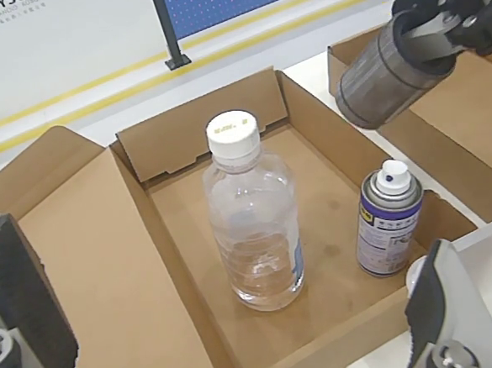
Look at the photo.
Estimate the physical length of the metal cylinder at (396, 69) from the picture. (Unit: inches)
3.2 inches
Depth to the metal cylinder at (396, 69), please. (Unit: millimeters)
255 millimeters
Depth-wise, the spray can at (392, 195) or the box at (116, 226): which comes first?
the spray can
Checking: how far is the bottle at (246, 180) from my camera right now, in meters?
0.251 meters
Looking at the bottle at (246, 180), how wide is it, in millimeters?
58 millimeters
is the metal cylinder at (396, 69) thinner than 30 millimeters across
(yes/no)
no
